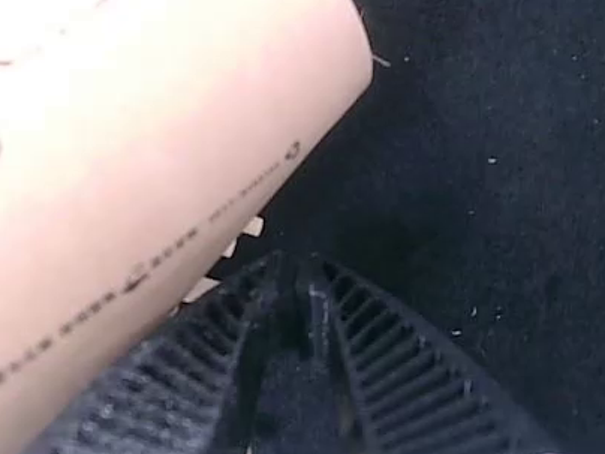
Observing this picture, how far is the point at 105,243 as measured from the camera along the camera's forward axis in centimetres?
9.5

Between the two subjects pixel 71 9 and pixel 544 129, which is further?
pixel 544 129

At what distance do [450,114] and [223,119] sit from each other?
0.06 m

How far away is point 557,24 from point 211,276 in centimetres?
8.9

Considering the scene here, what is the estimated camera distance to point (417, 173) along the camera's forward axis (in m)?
0.14

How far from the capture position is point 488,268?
0.14 m

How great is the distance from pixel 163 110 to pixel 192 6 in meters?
0.01

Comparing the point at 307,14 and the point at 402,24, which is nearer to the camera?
the point at 307,14

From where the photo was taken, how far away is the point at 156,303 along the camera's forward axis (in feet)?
0.35

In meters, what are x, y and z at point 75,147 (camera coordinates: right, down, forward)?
(-0.030, -0.010, 0.091)

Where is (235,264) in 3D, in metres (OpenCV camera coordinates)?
(-0.014, 0.008, 0.145)

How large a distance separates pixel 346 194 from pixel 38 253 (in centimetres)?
6.7

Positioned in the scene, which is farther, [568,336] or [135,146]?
[568,336]

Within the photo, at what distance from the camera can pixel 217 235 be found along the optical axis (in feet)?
0.36

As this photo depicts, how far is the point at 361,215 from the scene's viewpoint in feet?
0.46

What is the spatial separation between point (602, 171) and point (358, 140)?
50 millimetres

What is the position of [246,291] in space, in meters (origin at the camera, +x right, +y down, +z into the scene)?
(-0.010, 0.011, 0.121)

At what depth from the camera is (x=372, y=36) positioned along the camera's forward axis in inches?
5.51

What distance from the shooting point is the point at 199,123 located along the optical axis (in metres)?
0.10

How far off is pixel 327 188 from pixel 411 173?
0.058 ft

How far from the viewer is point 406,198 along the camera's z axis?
139mm
